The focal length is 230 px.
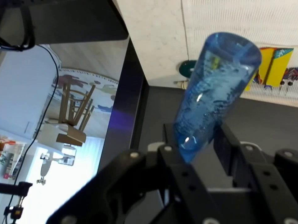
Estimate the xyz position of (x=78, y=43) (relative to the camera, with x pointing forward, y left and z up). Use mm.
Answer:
(2089, 646, 619)

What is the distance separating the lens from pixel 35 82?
2.25 m

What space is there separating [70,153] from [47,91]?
6.634ft

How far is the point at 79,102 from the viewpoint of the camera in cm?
351.1

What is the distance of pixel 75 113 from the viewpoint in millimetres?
3879

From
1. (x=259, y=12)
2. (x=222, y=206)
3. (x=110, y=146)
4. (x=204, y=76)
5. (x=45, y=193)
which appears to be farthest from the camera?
(x=45, y=193)

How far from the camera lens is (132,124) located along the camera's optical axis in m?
0.54

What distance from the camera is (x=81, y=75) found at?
270.2cm

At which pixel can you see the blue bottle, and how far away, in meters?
[219,80], 0.128 meters

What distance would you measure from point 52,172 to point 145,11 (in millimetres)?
4337

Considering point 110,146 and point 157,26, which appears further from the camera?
point 110,146

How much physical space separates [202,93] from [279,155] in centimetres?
5.3

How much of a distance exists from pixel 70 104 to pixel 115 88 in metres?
1.02

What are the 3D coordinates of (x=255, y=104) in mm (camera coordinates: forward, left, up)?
(505, -237, 18)

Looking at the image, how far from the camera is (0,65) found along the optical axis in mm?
1844

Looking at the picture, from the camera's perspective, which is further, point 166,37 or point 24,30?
point 24,30

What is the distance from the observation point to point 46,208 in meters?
3.91

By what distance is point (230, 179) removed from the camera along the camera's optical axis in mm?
460
